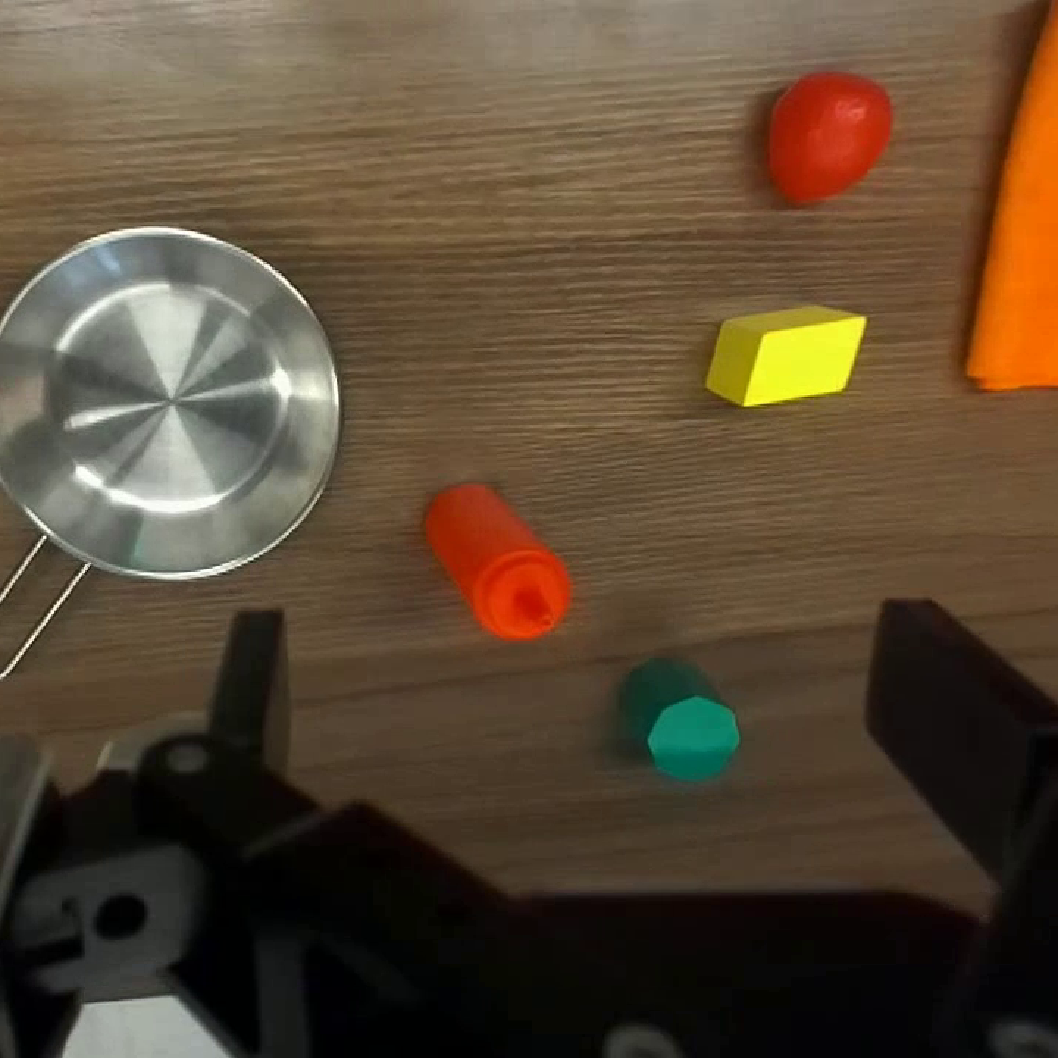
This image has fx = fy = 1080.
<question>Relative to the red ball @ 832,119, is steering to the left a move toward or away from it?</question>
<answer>away from</answer>
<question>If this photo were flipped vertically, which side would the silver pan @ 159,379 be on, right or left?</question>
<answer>left</answer>
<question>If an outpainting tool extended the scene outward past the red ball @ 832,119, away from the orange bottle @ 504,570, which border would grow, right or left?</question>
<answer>right</answer>
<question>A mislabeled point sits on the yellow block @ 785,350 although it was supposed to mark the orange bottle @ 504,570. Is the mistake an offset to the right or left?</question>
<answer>right</answer>
